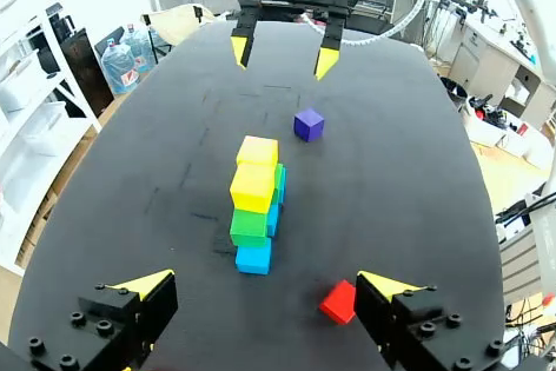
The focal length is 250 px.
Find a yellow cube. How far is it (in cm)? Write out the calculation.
Pixel: (251, 190)
Edge pixels: (250, 210), (254, 163)
Apparent span = sqrt((254 - 250)^2 + (210 - 163)^2) = 47 px
Physical span ≈ 4.0 cm
Depth = focal length * physical span / apparent span = 250 * 4.0 / 47 = 21.3 cm
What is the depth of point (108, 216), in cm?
28.4
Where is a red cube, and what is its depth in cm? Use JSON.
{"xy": [338, 303], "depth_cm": 19.6}
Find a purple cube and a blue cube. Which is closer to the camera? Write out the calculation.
Purple cube: at (309, 123), depth ≈ 32.3 cm
Blue cube: at (251, 260), depth ≈ 22.1 cm
Depths: 22.1 < 32.3
Closer: blue cube
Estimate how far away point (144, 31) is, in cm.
162.9
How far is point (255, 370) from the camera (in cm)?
18.7
